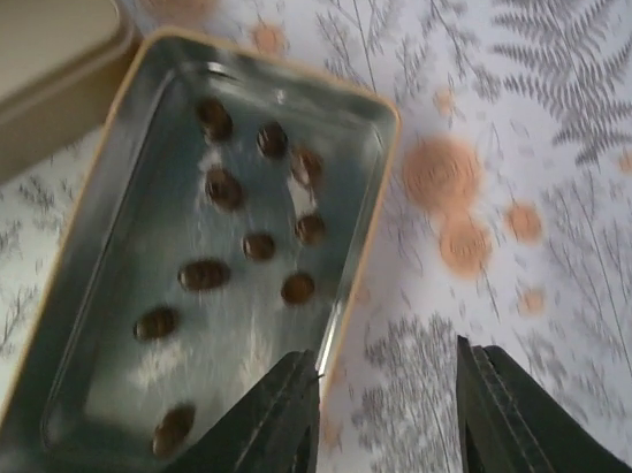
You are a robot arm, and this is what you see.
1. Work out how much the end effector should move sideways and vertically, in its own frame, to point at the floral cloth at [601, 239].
Right by 11.9 centimetres / down by 7.5 centimetres.
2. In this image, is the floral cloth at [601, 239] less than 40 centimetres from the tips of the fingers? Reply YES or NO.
YES.
